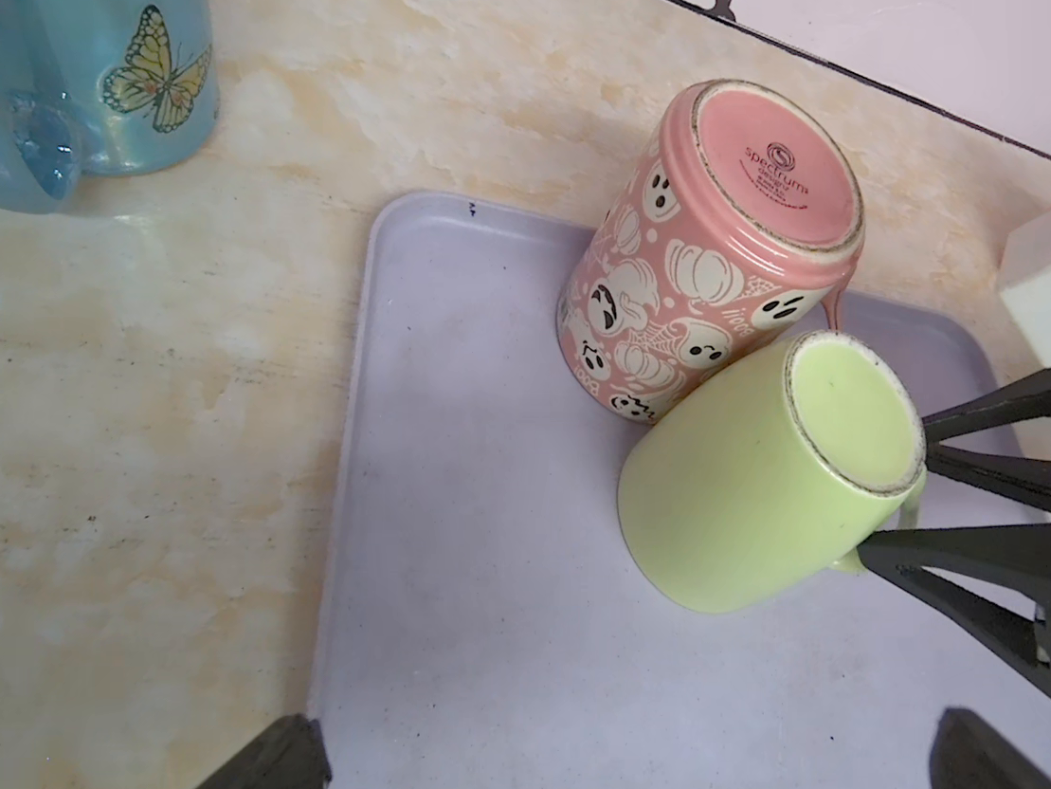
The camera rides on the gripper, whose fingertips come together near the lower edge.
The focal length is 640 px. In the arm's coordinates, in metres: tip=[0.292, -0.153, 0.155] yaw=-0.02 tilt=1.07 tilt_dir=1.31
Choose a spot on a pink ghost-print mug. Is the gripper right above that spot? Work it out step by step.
Pink ghost-print mug: pixel (727, 240)
Going straight down, the gripper lands at: (448, 783)
Gap right in the picture ≈ 0.050 m
Gap up in the picture ≈ 0.140 m
Picture right, in the arm's axes = (cos(yaw), sin(yaw)) = (cos(-0.02), sin(-0.02)) = (1.000, -0.020)
Picture up, in the arm's axes = (-sin(yaw), cos(yaw)) = (0.020, 1.000)
Move = gap right × picture right + gap up × picture up = 0.050 × (1.000, -0.020) + 0.140 × (0.020, 1.000) = (0.053, 0.139) m
New position = tip + move = (0.292, -0.153) + (0.053, 0.139) = (0.345, -0.014) m
Distance to move = √(0.053² + 0.139²) = 0.149 m
Lined up (within 0.02 m)? 0.149 ≥ 0.02, so no
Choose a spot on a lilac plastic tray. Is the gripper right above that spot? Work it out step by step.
Lilac plastic tray: pixel (613, 765)
Going straight down, the gripper lands at: (448, 783)
Gap right in the picture ≈ 0.057 m
Gap up in the picture ≈ 0.006 m
Picture right, in the arm's axes = (cos(yaw), sin(yaw)) = (cos(-0.02), sin(-0.02)) = (1.000, -0.020)
Picture up, in the arm's axes = (-sin(yaw), cos(yaw)) = (0.020, 1.000)
Move = gap right × picture right + gap up × picture up = 0.057 × (1.000, -0.020) + 0.006 × (0.020, 1.000) = (0.057, 0.005) m
New position = tip + move = (0.292, -0.153) + (0.057, 0.005) = (0.349, -0.148) m
Distance to move = √(0.057² + 0.005²) = 0.057 m
Lined up (within 0.02 m)? 0.057 ≥ 0.02, so no
